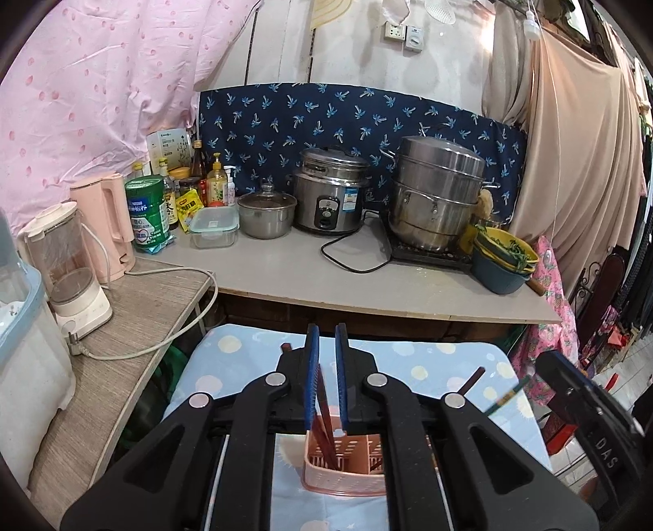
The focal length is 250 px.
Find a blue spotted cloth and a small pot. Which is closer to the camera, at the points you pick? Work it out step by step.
Blue spotted cloth: pixel (245, 360), depth ≈ 42.0 cm
Small pot: pixel (267, 213), depth ≈ 70.9 cm
Comparison: 42.0 < 70.9
Closer to the camera: blue spotted cloth
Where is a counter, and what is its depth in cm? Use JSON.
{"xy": [367, 282], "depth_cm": 62.3}
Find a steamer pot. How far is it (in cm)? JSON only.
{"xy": [437, 192], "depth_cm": 61.4}
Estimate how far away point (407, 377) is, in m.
0.419
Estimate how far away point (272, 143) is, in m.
0.933
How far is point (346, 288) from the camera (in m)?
0.589
